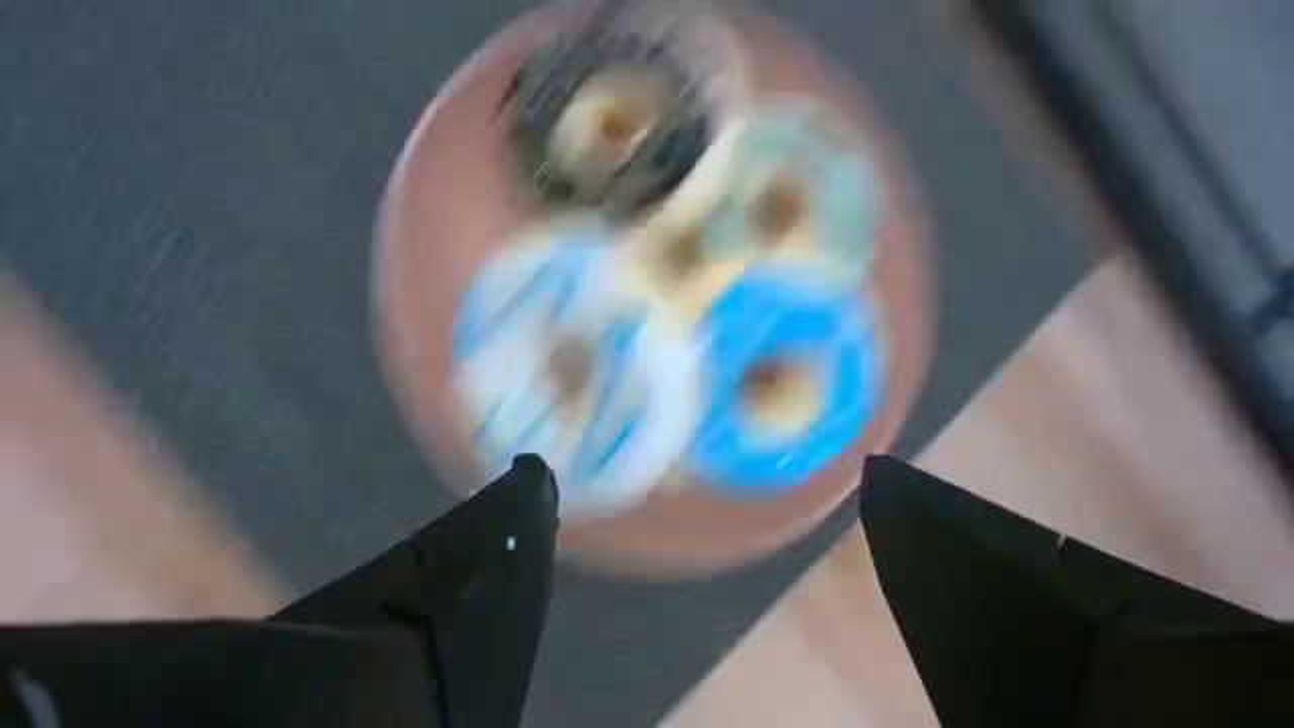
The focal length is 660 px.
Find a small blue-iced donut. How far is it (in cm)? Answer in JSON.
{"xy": [789, 330], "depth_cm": 20.1}
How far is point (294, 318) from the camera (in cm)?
21.8
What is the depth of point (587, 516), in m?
0.219
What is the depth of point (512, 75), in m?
0.218
